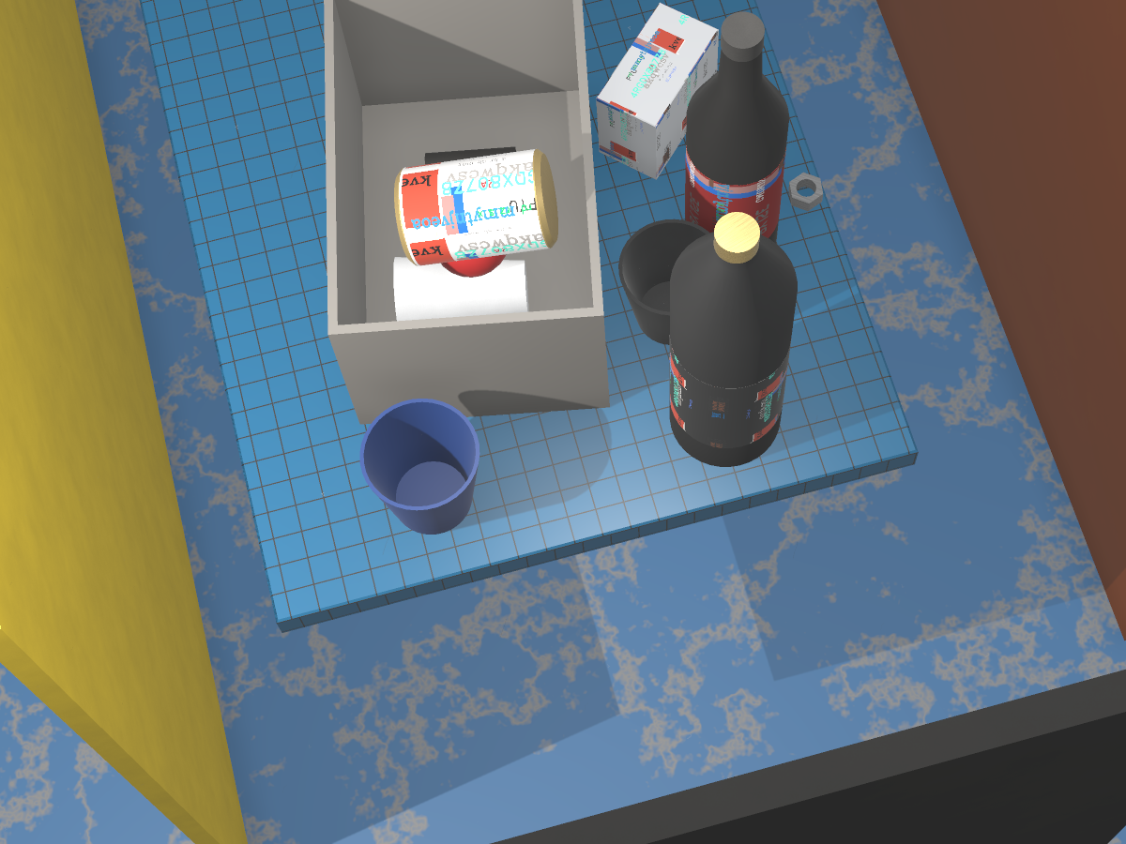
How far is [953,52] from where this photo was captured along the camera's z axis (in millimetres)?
2433

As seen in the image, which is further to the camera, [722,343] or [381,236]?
[381,236]

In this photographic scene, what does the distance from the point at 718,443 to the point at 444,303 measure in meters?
0.243

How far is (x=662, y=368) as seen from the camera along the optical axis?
1665 millimetres

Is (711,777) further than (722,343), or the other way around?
(711,777)

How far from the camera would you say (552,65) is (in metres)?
1.726

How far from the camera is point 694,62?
1.672 m

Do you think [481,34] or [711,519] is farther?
[711,519]

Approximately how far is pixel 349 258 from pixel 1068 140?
34.11 inches

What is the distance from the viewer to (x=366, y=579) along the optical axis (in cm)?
160.8

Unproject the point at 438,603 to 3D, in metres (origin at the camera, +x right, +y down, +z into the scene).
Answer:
(-0.145, 0.212, 2.428)

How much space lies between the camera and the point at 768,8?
8.924ft

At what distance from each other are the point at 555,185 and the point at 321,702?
88.2cm

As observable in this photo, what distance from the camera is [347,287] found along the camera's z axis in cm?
158.0

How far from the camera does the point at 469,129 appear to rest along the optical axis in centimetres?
175.4

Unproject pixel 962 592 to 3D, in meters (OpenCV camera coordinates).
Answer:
(0.462, 0.197, 2.403)

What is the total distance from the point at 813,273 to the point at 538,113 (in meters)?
0.273

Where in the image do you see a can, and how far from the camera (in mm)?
(476, 207), 1509 mm
